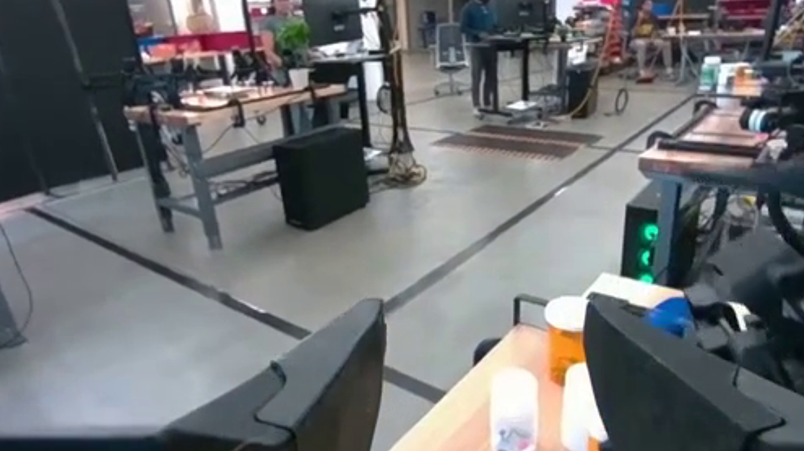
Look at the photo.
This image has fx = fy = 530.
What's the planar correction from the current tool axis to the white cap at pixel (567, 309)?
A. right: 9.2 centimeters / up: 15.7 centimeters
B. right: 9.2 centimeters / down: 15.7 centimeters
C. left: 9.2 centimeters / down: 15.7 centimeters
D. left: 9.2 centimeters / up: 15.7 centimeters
B
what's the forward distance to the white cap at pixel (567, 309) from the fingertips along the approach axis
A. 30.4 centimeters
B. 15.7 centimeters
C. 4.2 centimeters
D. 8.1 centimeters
A
